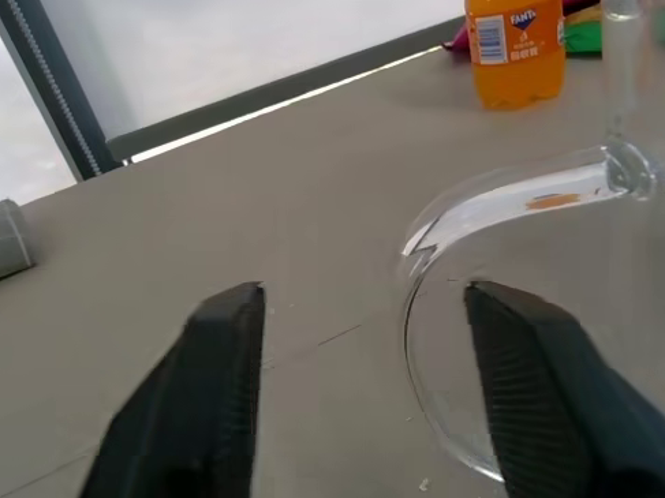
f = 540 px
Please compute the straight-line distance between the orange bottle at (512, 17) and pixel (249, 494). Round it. 0.34 meters.
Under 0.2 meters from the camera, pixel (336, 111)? Nope.
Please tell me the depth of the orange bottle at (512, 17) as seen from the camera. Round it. 0.34 meters.
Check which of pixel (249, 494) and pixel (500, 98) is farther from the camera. Pixel (500, 98).
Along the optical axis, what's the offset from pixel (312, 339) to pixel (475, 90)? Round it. 0.23 meters.
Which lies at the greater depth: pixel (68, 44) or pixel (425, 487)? Pixel (68, 44).
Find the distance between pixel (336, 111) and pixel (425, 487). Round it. 0.40 meters.
